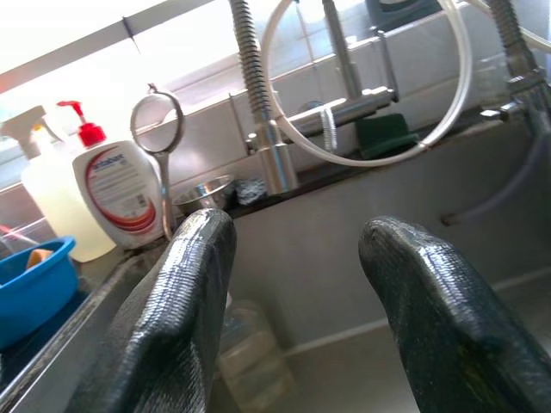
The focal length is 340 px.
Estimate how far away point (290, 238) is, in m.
0.437
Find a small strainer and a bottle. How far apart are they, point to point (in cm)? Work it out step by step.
Small strainer: at (157, 125), depth ≈ 44.4 cm
Bottle: at (250, 357), depth ≈ 41.2 cm
Gap in the image plane ≈ 31.3 cm
Depth gap = 44.4 - 41.2 = 3.2 cm
Straight-line distance = √(gap in the image plane² + depth gap²) = √(31.3² + 3.2²) = 31.5 cm
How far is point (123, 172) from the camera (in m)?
0.413
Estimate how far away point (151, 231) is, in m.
0.429
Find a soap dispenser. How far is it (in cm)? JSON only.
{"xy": [115, 194], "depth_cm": 41.5}
